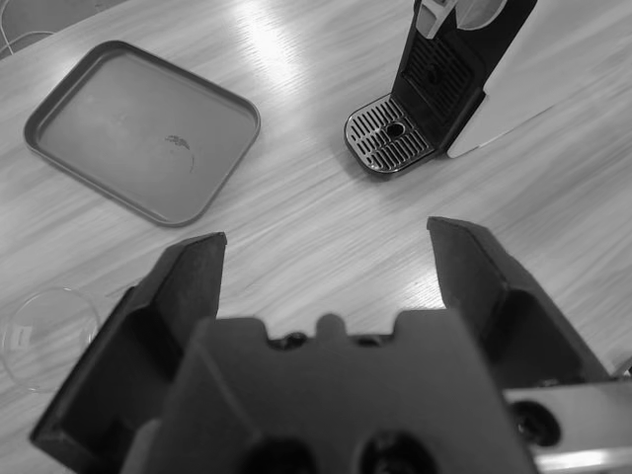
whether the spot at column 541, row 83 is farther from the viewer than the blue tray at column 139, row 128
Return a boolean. false
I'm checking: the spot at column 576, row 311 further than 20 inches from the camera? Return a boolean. false
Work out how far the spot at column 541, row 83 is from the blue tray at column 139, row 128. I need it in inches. about 16.3 inches
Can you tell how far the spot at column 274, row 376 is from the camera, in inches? about 1.9 inches
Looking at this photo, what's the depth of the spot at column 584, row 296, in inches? about 11.7 inches
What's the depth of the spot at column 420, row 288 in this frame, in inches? about 11.7 inches
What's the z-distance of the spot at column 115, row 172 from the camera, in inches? about 12.5 inches
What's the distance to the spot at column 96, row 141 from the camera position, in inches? about 12.9 inches
